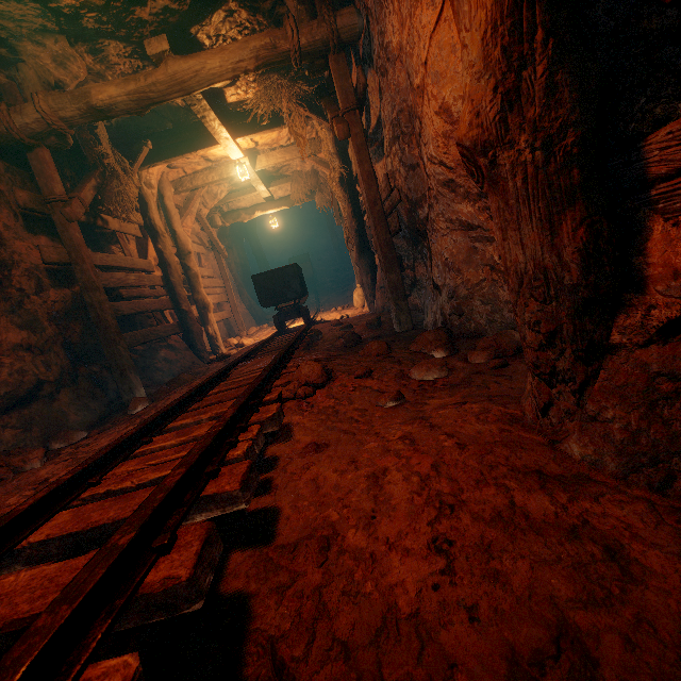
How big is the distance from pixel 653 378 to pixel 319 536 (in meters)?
1.20

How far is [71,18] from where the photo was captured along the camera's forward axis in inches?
145

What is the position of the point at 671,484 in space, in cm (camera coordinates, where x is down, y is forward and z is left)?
(41, 98, -95)

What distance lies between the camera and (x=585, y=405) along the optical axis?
121cm

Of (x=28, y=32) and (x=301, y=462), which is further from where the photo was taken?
(x=28, y=32)

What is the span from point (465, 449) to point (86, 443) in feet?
11.6

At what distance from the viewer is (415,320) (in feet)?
18.3

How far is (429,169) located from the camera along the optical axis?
345 centimetres

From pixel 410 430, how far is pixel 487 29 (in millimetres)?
1579

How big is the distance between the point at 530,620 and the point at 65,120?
6187 millimetres

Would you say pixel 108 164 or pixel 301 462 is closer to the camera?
pixel 301 462

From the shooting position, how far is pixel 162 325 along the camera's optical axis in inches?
270

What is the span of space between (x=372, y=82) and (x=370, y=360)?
464 cm

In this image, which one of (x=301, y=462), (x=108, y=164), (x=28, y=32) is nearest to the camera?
(x=301, y=462)

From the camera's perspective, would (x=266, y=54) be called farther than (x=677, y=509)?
Yes

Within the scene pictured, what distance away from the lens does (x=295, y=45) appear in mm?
4062

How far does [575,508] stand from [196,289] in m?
8.71

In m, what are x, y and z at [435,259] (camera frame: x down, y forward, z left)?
(-0.96, 4.03, -1.13)

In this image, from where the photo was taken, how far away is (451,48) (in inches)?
96.8

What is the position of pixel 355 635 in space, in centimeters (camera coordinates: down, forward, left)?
(80, 92, -4)

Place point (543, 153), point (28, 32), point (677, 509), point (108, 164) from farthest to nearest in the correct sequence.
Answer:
point (108, 164) → point (28, 32) → point (543, 153) → point (677, 509)

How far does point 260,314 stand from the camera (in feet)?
47.8

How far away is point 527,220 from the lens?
3.83ft
